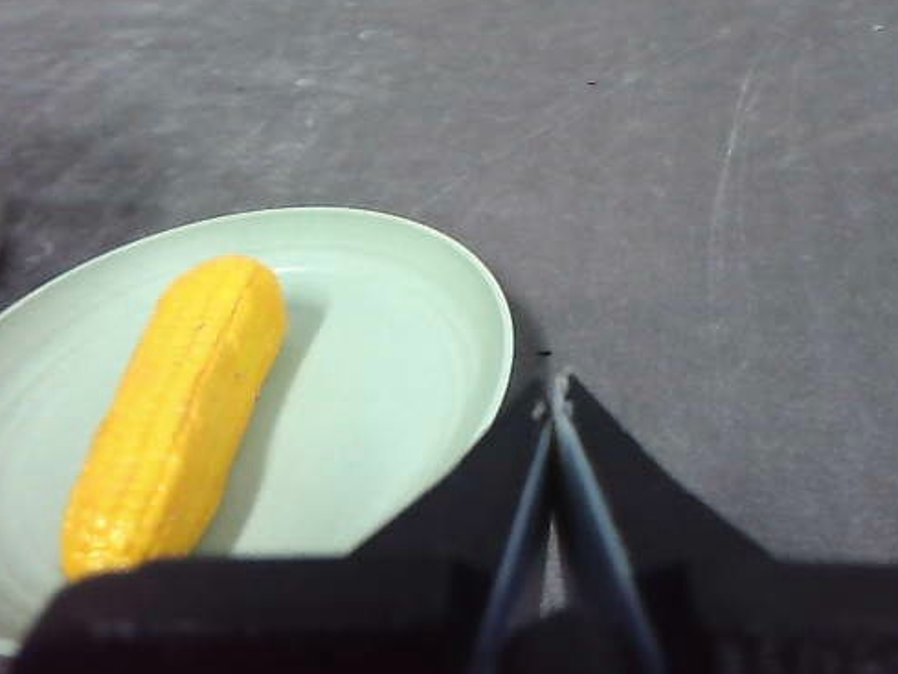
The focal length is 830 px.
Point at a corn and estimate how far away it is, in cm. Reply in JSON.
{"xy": [149, 487], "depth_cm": 22.6}
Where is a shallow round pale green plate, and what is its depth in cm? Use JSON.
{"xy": [386, 382], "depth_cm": 30.0}
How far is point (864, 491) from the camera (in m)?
0.254
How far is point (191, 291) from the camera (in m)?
0.290
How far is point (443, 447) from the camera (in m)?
0.272
